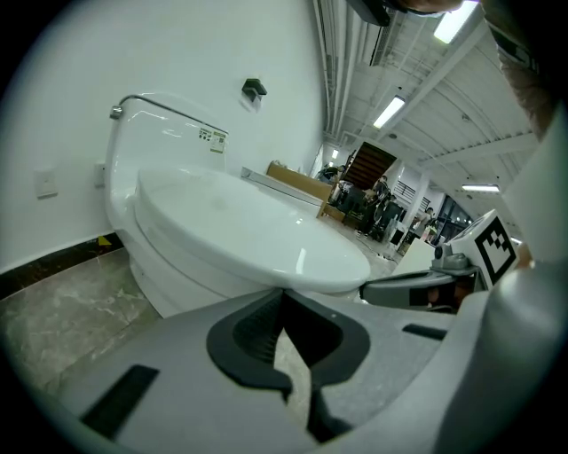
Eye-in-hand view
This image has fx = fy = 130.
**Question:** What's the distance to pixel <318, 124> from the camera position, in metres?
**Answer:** 2.79 m.

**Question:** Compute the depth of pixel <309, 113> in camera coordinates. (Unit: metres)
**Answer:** 1.93 m.

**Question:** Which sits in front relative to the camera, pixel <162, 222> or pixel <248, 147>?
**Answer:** Pixel <162, 222>.

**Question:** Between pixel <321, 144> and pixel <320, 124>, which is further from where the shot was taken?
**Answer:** Pixel <321, 144>.

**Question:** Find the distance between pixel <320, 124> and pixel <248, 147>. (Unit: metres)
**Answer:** 3.01 m.

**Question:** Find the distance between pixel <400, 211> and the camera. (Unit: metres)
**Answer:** 3.41 m.

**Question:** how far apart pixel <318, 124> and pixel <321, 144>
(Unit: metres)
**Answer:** 1.72 m.

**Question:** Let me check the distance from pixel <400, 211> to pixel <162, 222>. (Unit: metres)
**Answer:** 5.07 m.

